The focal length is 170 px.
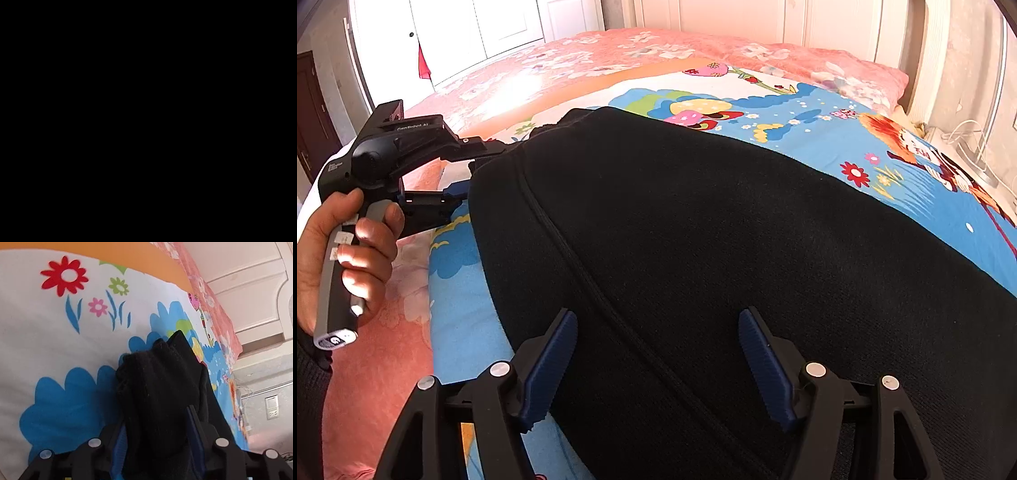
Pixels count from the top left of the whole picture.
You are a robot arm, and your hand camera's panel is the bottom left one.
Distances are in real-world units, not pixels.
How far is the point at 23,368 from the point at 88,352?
0.052m

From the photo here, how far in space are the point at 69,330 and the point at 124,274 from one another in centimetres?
10.9

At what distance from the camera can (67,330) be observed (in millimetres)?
108

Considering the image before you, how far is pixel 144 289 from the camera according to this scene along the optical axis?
0.214 meters

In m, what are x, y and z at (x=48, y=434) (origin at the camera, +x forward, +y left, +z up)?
(0.079, 0.057, -0.041)

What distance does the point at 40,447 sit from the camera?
0.072 meters

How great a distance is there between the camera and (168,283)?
0.300 meters

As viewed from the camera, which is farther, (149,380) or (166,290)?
(166,290)

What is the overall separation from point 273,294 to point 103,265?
3.057 feet

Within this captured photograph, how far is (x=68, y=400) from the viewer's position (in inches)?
3.82

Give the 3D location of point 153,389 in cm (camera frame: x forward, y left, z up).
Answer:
(12.0, -0.5, -2.0)

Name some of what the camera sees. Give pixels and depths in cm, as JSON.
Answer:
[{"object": "pants", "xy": [161, 387], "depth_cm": 12.6}, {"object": "quilt", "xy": [23, 332], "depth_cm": 8.1}]

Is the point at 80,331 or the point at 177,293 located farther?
the point at 177,293

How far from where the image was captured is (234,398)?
0.532 metres

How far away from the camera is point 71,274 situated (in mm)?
118

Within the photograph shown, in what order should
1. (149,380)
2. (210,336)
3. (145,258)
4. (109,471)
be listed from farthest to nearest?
(210,336) > (145,258) > (149,380) > (109,471)

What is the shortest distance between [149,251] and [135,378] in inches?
11.58

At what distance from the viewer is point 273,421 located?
0.864 meters
